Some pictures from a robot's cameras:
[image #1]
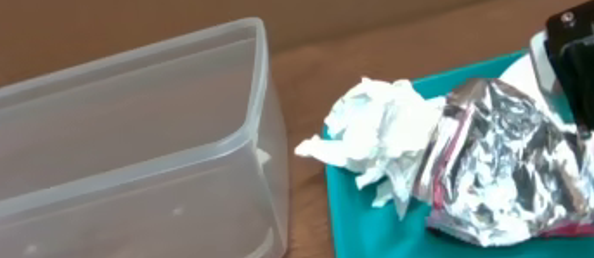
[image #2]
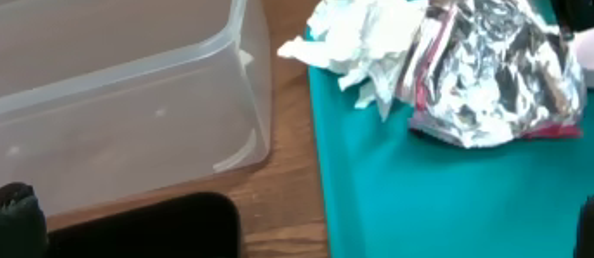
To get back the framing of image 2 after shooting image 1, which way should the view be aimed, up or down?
down
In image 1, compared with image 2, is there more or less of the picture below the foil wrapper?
less
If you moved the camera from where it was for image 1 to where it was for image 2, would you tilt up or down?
down
